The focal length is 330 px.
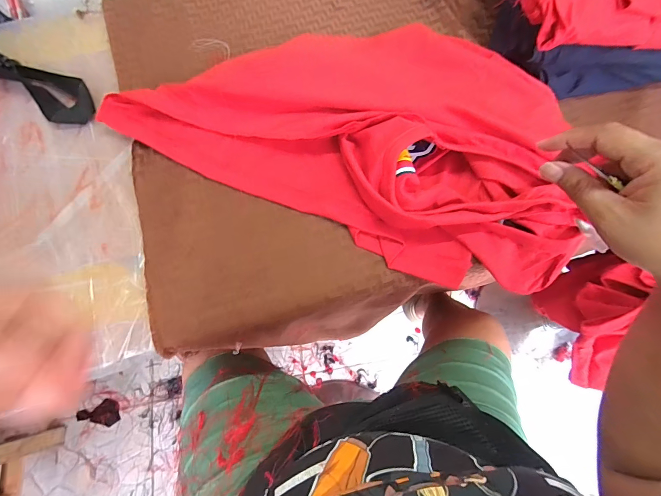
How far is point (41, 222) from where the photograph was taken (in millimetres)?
378

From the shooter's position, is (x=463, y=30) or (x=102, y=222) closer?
(x=102, y=222)

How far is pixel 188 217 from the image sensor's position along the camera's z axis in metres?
0.373

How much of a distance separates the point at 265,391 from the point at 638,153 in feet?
1.559

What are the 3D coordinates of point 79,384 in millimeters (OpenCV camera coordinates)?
(-113, 61, 148)

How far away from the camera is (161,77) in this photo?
43.0cm

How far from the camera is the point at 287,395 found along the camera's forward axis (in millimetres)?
476

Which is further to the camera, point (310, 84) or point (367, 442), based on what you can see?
point (310, 84)

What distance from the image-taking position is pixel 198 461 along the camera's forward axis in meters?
0.412

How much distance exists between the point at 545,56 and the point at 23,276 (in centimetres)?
65.7

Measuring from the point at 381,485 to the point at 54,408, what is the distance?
210mm

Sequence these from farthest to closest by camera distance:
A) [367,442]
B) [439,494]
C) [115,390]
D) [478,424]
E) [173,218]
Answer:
[115,390], [173,218], [478,424], [367,442], [439,494]

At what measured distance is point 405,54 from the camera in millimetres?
410

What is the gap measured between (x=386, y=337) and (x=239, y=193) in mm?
770

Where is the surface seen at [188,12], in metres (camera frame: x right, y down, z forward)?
(-0.199, -0.331, 0.460)

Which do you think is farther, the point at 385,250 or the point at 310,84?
the point at 310,84

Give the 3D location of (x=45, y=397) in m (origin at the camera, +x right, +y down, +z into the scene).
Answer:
(-0.119, 0.063, 0.138)

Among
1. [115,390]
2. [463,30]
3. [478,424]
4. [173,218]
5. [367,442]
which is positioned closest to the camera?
[367,442]

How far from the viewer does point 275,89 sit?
398mm

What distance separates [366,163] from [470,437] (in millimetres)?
289

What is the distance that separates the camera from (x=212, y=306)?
340 millimetres

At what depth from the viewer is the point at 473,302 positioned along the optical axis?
3.427 ft

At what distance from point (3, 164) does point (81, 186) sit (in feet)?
0.351
